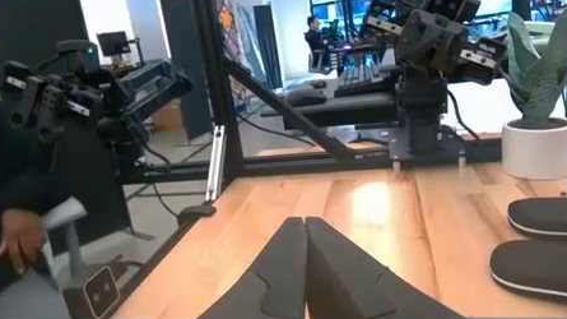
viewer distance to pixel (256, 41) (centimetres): 476.4
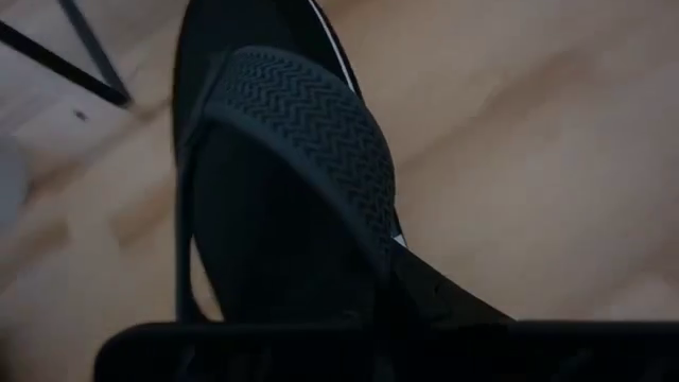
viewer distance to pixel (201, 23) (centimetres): 17.0
